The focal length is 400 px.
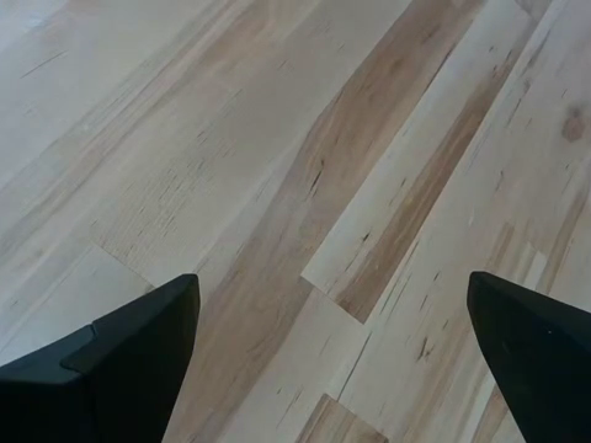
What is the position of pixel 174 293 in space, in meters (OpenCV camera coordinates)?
(-0.028, 0.017, 0.093)

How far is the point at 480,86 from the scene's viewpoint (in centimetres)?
27.7

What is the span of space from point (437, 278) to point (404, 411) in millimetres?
76

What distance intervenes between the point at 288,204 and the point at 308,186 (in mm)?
16

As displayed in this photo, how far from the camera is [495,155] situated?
267 mm

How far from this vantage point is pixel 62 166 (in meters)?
0.185

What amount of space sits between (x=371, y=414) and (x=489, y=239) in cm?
13.0

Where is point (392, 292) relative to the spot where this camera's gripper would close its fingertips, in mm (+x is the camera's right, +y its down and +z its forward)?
(43, 20, 113)

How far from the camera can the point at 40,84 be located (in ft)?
0.623

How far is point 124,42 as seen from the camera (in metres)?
0.207

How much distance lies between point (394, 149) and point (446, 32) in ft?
0.345

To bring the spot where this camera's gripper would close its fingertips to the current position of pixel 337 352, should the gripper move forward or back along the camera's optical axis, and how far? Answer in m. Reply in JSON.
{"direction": "forward", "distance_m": 0.096}

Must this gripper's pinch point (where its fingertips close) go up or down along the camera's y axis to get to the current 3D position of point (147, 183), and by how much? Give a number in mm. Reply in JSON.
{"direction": "up", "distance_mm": 38}

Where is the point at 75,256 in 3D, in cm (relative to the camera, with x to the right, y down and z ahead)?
(-9.9, 1.6, 17.9)

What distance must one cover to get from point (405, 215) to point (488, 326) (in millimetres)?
145

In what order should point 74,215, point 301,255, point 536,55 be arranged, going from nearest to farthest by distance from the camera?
1. point 74,215
2. point 301,255
3. point 536,55

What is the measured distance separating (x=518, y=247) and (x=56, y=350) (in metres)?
0.265

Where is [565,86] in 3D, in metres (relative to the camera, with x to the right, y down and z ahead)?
(0.209, -0.104, 0.304)

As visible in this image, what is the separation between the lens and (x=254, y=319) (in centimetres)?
19.6

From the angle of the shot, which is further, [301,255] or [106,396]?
[301,255]

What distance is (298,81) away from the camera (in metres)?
0.233

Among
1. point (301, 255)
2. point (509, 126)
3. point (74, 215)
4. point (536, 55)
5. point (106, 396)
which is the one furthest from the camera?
point (536, 55)

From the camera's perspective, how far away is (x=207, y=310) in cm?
19.1

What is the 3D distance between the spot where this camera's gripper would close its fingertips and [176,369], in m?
0.045

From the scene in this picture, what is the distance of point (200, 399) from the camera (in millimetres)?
182

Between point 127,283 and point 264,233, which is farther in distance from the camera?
point 264,233

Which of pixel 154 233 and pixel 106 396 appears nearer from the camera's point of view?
pixel 106 396
